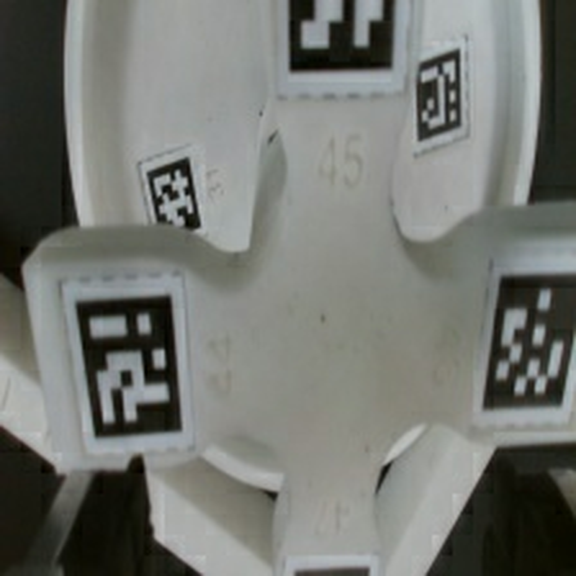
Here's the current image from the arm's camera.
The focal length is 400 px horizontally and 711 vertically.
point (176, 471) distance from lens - 21.0 cm
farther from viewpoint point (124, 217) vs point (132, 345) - Point (124, 217)
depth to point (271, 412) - 9.3 cm
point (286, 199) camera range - 8.2 cm
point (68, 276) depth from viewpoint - 8.3 cm
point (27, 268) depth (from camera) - 8.3 cm
